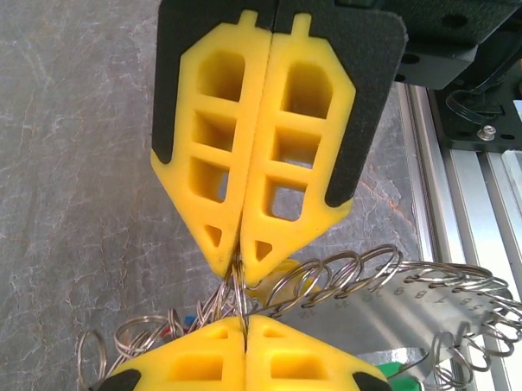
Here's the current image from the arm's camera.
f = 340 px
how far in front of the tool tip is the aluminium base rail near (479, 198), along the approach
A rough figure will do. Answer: 18 cm ahead.
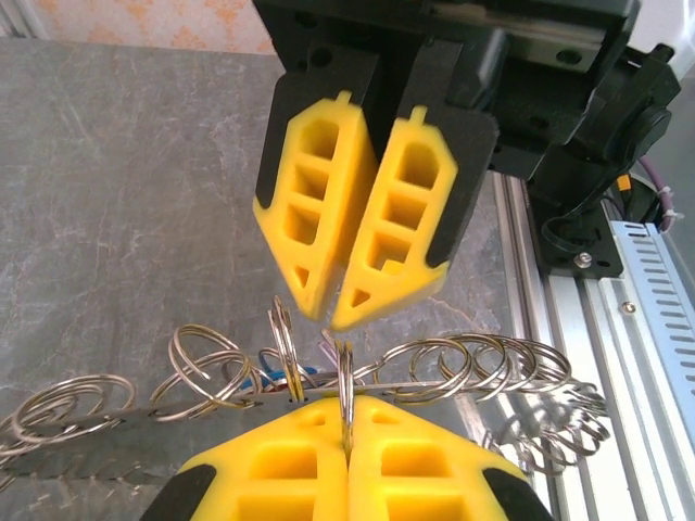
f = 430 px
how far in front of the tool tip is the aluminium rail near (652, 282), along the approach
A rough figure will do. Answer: 25 cm ahead.
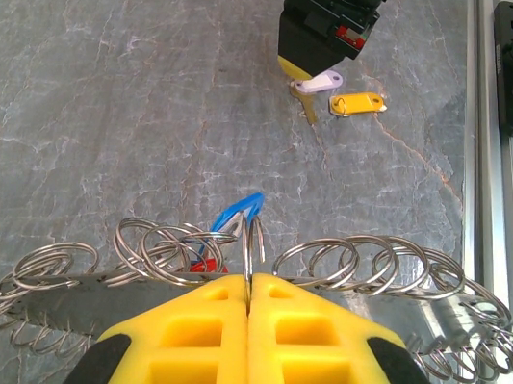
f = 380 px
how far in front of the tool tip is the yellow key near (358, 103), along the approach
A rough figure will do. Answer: 26 cm ahead.
